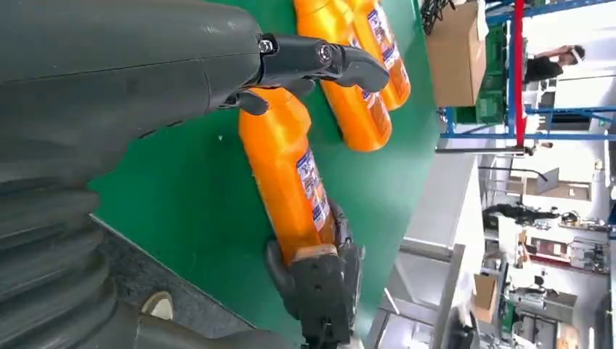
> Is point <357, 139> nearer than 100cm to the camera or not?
yes
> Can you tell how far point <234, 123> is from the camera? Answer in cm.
roughly 35cm
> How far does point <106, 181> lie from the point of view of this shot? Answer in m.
roughly 0.25m
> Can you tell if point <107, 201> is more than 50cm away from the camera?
no
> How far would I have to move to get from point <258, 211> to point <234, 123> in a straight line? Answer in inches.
roughly 4in
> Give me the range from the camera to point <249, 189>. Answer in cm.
roughly 38cm
